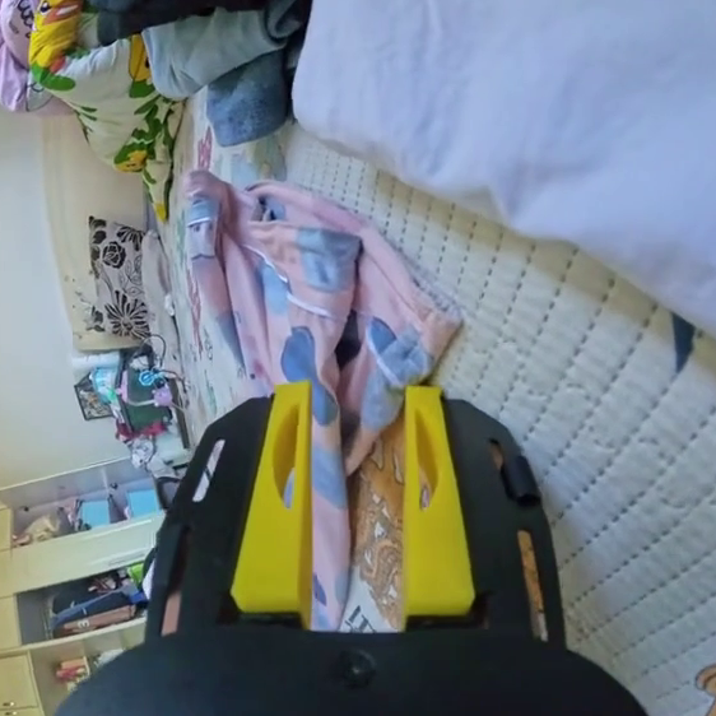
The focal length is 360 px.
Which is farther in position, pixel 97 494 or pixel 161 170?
pixel 97 494

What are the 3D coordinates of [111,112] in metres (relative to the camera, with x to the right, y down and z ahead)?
(-0.542, -0.561, 0.592)

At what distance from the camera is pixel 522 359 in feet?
0.341

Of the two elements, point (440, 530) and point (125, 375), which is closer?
point (440, 530)

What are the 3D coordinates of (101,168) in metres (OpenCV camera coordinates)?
(-1.199, -0.923, 1.334)

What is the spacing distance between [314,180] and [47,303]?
7.495ft

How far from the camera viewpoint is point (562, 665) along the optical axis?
0.038 m

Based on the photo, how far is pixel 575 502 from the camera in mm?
91

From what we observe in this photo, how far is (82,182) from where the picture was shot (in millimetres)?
1327

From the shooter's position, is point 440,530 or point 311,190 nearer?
point 440,530

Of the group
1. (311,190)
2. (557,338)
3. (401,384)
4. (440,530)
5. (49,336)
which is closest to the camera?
(440,530)

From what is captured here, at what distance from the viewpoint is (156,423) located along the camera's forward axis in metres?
2.027

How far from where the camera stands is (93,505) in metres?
2.202

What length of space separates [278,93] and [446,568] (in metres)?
0.255

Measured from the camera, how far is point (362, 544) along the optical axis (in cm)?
20.6

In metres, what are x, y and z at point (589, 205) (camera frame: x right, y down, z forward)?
(0.048, -0.033, 0.063)

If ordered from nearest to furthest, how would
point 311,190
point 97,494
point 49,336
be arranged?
point 311,190
point 49,336
point 97,494

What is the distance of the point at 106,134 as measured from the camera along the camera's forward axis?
68.3cm

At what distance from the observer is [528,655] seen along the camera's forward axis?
0.040m

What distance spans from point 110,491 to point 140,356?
1.374 m

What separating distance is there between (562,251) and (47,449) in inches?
121.76

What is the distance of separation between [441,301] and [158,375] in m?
2.006

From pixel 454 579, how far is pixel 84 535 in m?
3.054
